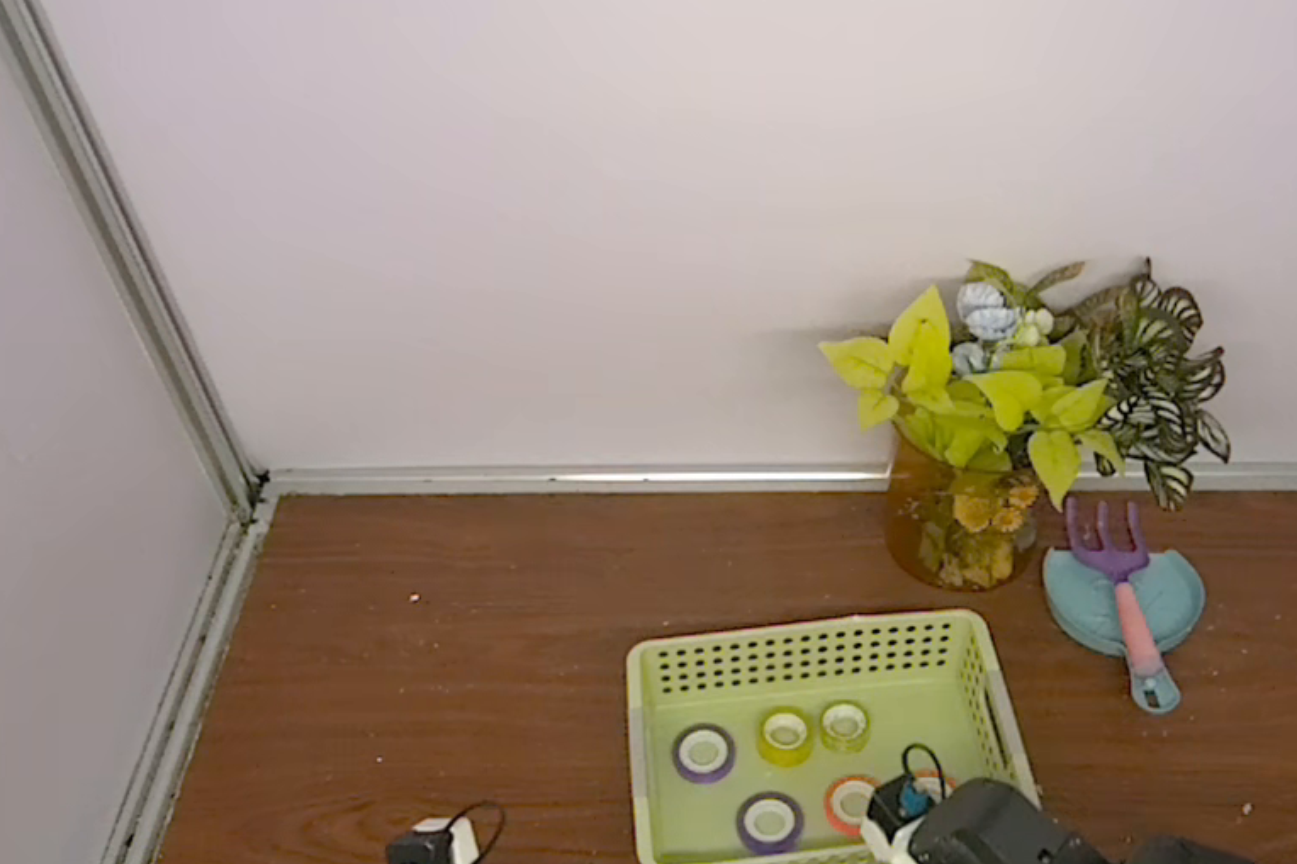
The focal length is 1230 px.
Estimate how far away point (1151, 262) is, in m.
1.05
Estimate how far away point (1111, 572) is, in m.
1.15
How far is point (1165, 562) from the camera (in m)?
1.16
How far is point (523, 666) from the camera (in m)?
1.11
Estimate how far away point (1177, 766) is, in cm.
102.2
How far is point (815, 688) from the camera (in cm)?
105.2
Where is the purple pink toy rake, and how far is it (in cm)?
(1124, 555), 116.6 cm
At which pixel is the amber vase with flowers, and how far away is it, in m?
(990, 394), 0.931 m
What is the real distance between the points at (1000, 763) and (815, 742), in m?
0.16
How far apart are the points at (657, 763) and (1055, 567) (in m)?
0.42
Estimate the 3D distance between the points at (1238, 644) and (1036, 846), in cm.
58.1
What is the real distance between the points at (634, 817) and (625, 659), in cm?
14.3
